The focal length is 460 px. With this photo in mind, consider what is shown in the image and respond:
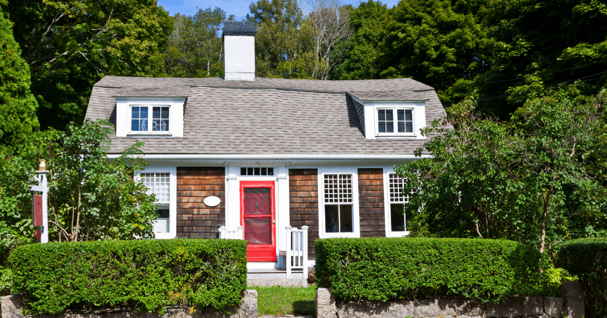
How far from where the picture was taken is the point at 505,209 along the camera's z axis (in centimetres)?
746

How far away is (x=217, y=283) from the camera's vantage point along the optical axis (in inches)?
253

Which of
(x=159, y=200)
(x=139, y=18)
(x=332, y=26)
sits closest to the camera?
(x=159, y=200)

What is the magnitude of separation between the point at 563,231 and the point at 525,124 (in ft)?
7.12

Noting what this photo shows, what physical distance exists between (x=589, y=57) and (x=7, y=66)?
18.8 meters

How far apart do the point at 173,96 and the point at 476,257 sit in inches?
341

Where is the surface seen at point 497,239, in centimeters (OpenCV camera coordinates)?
(311, 128, 734)

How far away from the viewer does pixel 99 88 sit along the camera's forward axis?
542 inches

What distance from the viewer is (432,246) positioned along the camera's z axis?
6.82m

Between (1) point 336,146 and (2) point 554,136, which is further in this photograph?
(1) point 336,146

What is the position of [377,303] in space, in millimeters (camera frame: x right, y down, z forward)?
(1086, 2117, 6723)

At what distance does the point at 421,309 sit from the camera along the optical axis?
677cm

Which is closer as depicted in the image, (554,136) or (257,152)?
(554,136)

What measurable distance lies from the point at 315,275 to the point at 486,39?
18.5 meters

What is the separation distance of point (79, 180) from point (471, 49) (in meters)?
22.6

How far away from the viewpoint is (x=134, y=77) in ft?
52.1

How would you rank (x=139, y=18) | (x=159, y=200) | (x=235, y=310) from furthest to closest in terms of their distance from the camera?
1. (x=139, y=18)
2. (x=159, y=200)
3. (x=235, y=310)

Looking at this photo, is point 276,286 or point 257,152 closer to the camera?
point 276,286

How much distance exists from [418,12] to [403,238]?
22.0 metres

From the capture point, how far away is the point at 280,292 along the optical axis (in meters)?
8.76

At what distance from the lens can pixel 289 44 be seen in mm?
34844

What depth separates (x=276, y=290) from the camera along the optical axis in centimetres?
895

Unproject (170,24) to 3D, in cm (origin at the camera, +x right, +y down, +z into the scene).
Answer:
(-833, -846, 2877)
